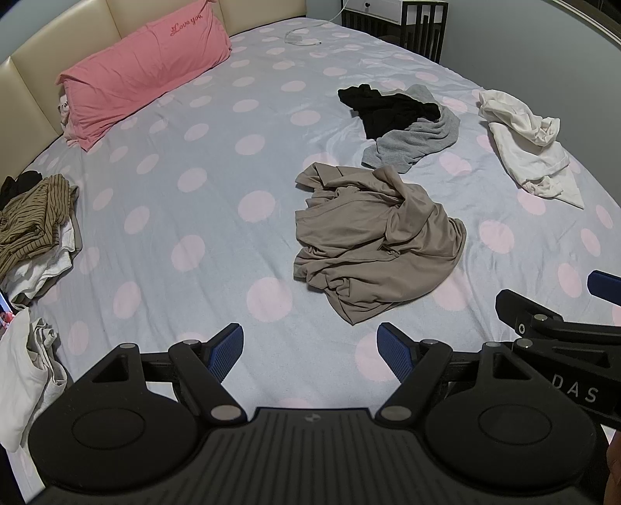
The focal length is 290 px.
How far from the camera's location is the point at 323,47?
0.832 m

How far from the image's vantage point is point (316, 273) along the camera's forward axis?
1.322 feet

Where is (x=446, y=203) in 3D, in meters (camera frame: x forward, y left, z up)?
(0.467, -0.242, 0.105)

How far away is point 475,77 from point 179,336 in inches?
73.57

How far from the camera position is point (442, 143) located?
0.524 metres

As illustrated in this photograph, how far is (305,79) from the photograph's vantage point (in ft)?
2.341

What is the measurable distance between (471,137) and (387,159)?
250 millimetres

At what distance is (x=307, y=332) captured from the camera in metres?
0.392

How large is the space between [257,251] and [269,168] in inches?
7.47

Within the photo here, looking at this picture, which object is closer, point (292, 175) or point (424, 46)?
point (292, 175)

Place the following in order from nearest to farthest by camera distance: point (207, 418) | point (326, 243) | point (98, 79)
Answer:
point (207, 418), point (326, 243), point (98, 79)

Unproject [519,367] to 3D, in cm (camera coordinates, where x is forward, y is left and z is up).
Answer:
(6.9, -6.6, -3.3)

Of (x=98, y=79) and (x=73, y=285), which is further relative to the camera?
(x=98, y=79)

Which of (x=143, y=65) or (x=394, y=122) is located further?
(x=143, y=65)

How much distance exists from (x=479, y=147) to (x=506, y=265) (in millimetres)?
297

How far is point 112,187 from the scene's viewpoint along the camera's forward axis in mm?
595

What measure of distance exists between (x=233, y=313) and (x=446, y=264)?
0.324 m

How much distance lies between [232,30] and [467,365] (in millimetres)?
1519

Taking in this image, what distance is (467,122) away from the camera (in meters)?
0.576

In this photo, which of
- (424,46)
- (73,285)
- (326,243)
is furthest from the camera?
(424,46)

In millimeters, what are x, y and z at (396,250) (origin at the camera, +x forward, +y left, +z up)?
(401, -123, 17)

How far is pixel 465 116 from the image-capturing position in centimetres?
58.9

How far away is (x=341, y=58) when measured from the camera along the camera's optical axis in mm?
773
